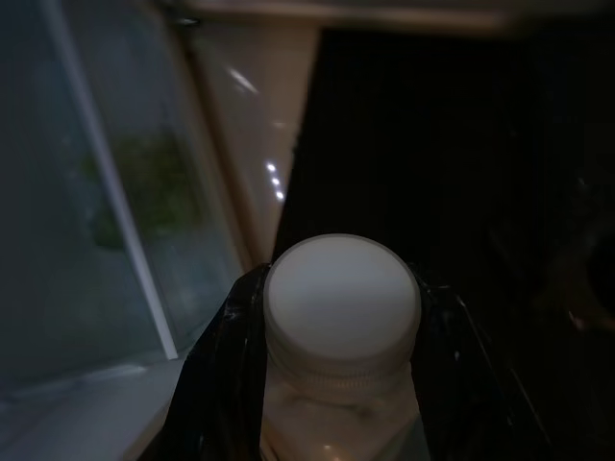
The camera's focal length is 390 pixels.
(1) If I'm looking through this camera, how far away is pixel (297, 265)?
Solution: 0.091 m
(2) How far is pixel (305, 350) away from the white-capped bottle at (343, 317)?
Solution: 0.011 m
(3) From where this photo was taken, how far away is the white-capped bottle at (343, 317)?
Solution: 0.081 m
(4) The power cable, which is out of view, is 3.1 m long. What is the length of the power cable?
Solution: The power cable is 3.1 m long.
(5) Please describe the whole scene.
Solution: A dark gripper holds a bottle with a round white cap at the bottom center of a dim, blurry view. On the left is a pale, glassy-looking area with a light strip and a green patch. Most of the right side is very dark.
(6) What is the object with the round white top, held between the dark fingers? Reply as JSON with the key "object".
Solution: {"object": "bottle"}
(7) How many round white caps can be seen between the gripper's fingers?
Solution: There is one round white cap between the fingers.
